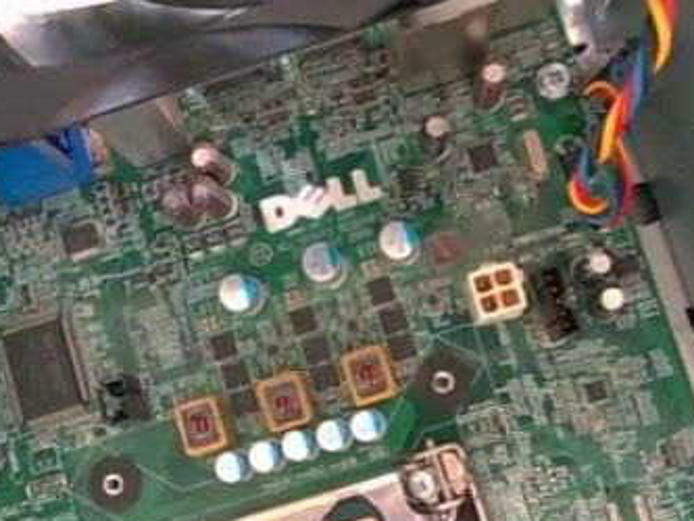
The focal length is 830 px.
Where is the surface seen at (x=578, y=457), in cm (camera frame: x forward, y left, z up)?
(17.2, -5.0, -4.2)

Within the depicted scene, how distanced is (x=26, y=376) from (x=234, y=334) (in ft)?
0.156

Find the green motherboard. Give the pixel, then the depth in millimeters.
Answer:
(522, 390), 176 millimeters

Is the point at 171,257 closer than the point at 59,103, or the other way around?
the point at 59,103

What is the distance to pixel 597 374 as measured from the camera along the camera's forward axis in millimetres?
176

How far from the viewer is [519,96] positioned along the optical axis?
0.189 m

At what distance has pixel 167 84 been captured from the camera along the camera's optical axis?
0.139 meters

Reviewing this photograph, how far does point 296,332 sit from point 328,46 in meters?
0.066

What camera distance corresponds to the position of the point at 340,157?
0.621 ft

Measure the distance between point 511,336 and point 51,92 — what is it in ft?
0.338

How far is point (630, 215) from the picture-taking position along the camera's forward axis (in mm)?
191

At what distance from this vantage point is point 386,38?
194 mm

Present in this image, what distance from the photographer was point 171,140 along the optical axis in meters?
0.183

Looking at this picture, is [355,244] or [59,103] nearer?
[59,103]

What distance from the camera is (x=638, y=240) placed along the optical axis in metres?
0.181

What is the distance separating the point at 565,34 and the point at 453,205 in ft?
0.154

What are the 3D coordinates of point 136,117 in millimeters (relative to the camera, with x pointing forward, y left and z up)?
(169, 42, 28)
